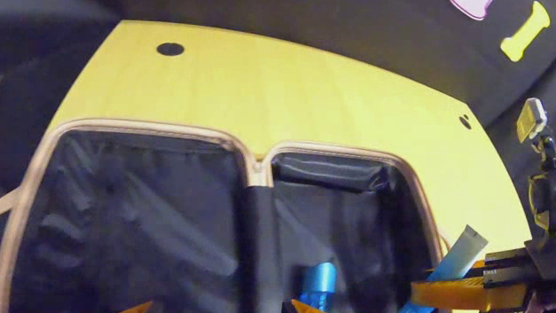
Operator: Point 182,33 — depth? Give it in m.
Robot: 0.556 m
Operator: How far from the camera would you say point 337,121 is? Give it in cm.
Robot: 52.7 cm
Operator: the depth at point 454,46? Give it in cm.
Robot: 56.7 cm
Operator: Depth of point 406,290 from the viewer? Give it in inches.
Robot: 12.2 in
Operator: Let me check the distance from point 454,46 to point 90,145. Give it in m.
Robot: 0.793 m
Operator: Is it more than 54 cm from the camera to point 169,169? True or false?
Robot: false
